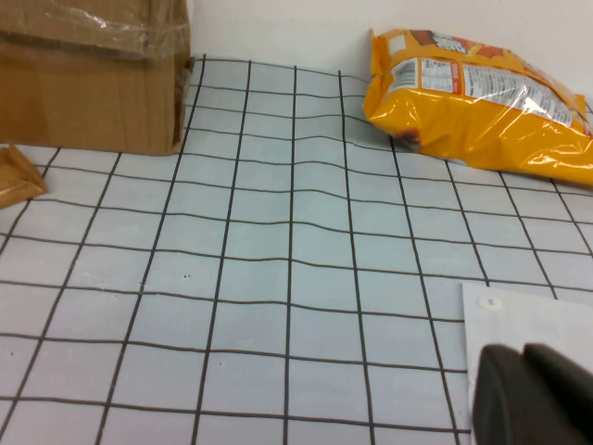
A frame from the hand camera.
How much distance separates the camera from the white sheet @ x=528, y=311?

about 40.3 centimetres

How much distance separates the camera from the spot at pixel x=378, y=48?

about 55.6 centimetres

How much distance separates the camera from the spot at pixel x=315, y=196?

about 46.3 centimetres

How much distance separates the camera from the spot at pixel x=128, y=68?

about 40.4 centimetres

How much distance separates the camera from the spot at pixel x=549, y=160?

about 50.0 centimetres

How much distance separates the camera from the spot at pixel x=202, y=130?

about 50.8 centimetres

